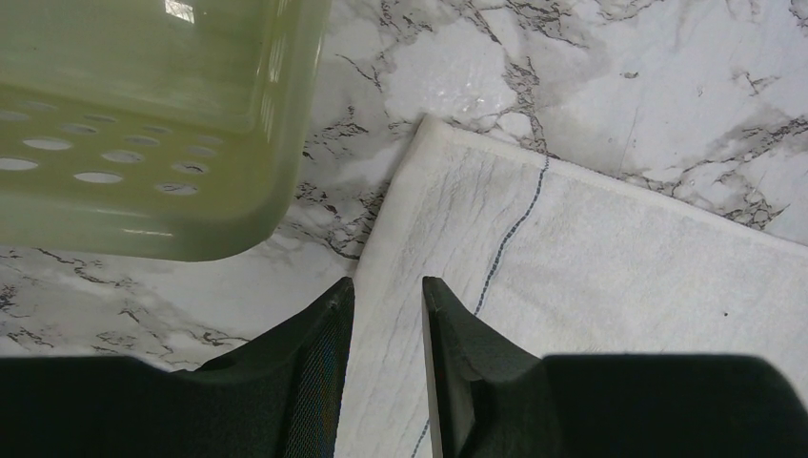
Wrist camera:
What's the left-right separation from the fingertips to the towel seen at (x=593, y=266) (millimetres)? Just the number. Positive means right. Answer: 113
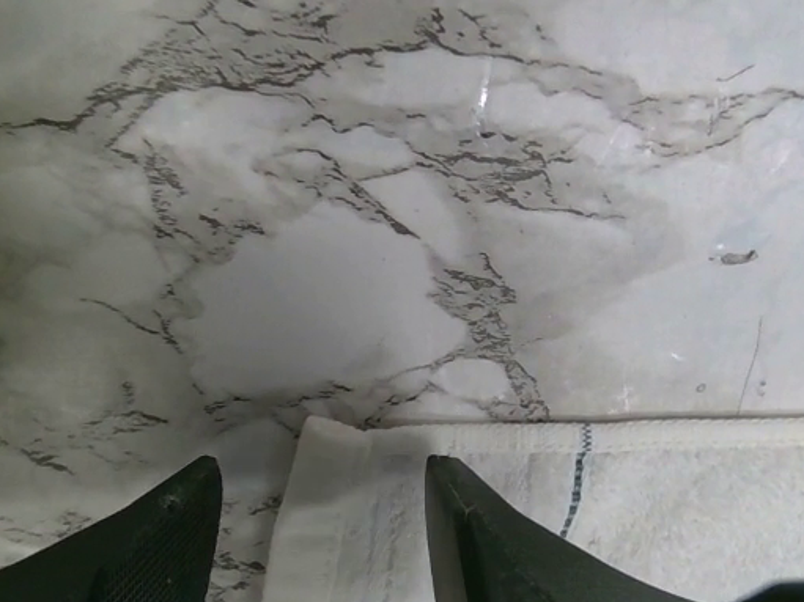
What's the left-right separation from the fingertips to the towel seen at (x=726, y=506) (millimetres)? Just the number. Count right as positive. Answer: 103
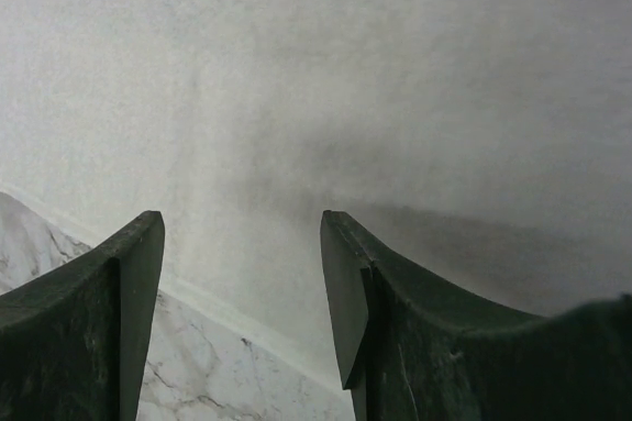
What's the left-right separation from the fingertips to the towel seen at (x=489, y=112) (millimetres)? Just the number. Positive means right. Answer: 71
